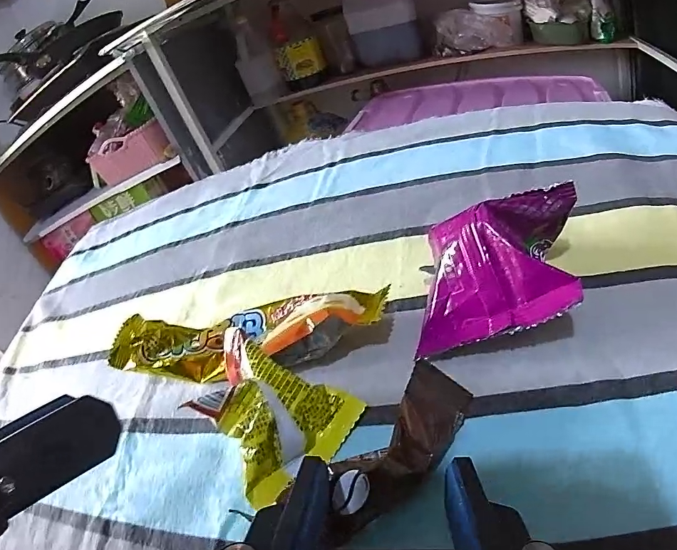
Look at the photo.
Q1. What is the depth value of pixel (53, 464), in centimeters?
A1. 8.8 cm

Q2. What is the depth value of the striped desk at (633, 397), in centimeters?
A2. 11.1 cm

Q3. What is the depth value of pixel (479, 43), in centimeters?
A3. 88.0 cm

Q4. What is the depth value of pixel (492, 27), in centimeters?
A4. 84.4 cm

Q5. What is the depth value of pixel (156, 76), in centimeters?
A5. 77.9 cm

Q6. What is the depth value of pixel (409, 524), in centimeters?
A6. 11.0 cm

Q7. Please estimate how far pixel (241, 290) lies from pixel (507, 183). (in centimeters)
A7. 15.3 cm

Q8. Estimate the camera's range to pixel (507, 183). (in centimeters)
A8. 22.2 cm

